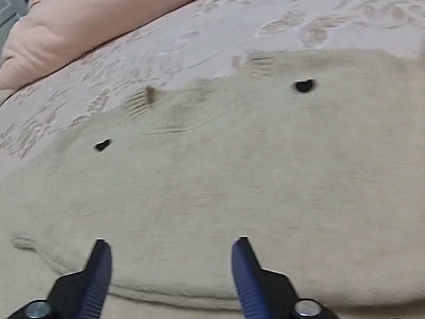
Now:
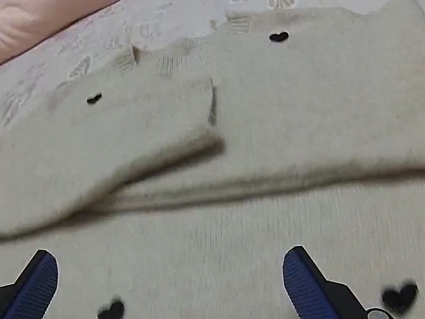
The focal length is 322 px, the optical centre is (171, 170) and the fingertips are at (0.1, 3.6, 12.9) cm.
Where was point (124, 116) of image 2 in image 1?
[127, 174]
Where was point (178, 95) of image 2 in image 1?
[184, 156]
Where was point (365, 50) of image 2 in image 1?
[403, 111]
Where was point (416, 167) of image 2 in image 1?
out of view
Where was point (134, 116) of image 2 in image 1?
[136, 176]
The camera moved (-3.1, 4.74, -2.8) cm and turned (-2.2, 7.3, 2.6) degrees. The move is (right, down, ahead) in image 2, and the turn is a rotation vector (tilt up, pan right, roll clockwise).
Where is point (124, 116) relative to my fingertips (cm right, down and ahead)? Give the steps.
Same point in image 1: (127, 174)
Lens distortion: small
With the camera's turn undone = (127, 174) rotated by (2.2, -7.3, -2.6) degrees = (84, 165)
Parallax in y = 165 - 116 = 49 px
Pixels from centre = 165 - 170 = -5 px
Depth = (focal length * move down - pixels from centre * move ahead) / parallax = (322 * 4.74 - (-5) * (-2.8)) / 49 = (1526.28 - 14) / 49 = 1512.28 / 49 = 30.9 cm
Right of the camera = (x - centre x) * depth / focal length = (124 - 171) * 30.9 / 322 = -4.5 cm
Down from the camera = (y - centre y) * depth / focal length = (116 - 170) * 30.9 / 322 = -5.2 cm
Offset = (right, down, depth) - fingertips = (-4.5, -5.2, 30.9) - (0.1, 3.6, 12.9) = (-4.6, -8.8, 18.0) cm
Between the fingers? no
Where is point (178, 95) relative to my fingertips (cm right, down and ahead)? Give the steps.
Same point in image 1: (184, 156)
Lens distortion: small
With the camera's turn undone = (184, 156) rotated by (2.2, -7.3, -2.6) degrees = (142, 144)
Parallax in y = 144 - 95 = 49 px
Pixels from centre = 144 - 170 = -26 px
Depth = (focal length * move down - pixels from centre * move ahead) / parallax = (322 * 4.74 - (-26) * (-2.8)) / 49 = (1526.28 - 72.8) / 49 = 1453.48 / 49 = 29.7 cm
Right of the camera = (x - centre x) * depth / focal length = (178 - 171) * 29.7 / 322 = 0.6 cm
Down from the camera = (y - centre y) * depth / focal length = (95 - 170) * 29.7 / 322 = -6.9 cm
Offset = (right, down, depth) - fingertips = (0.6, -6.9, 29.7) - (0.1, 3.6, 12.9) = (0.5, -10.5, 16.8) cm
Between the fingers? no
